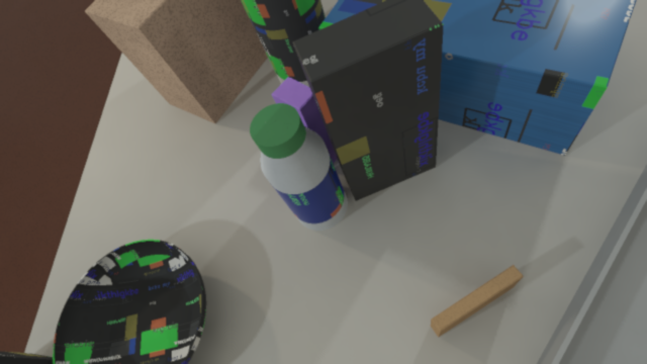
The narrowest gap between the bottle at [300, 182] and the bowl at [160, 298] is 3.2 inches.
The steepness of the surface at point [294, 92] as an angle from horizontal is 0 deg.
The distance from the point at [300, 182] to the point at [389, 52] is 3.6 inches.
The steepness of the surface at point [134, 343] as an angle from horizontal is 0 deg.
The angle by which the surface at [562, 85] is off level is 90 deg.
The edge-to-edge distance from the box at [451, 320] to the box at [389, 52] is 3.7 inches.
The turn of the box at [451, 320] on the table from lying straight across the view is 29 deg.
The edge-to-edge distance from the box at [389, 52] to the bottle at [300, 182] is 0.2 inches.
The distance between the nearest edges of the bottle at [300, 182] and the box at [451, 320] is 3.9 inches.
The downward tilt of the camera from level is 59 deg.
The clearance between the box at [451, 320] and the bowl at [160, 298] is 5.9 inches.
